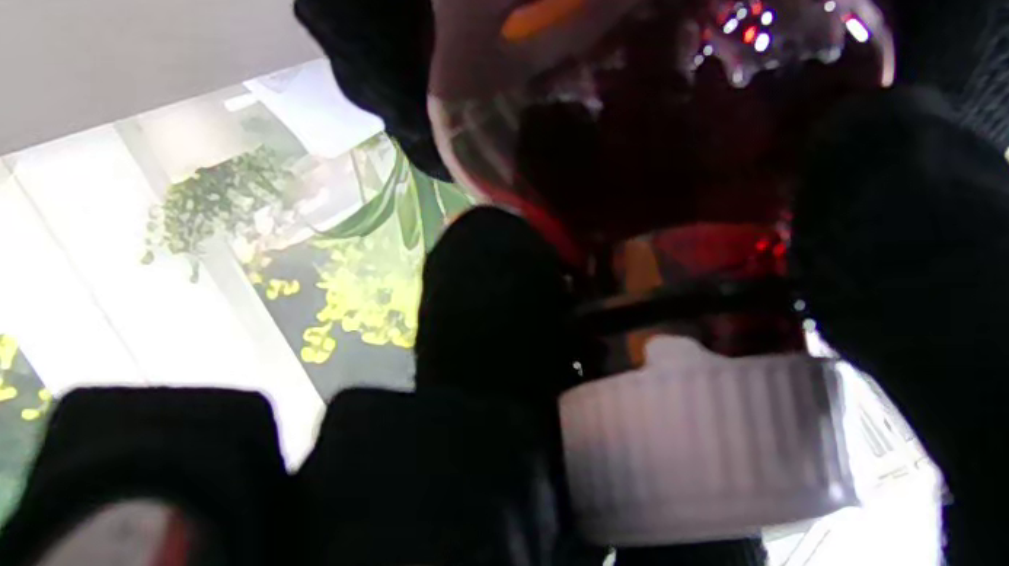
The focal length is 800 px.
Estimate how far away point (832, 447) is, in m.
0.083
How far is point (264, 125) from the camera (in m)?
0.560
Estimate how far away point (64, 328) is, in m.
0.447
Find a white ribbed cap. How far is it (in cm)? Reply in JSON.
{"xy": [705, 432], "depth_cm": 8.2}
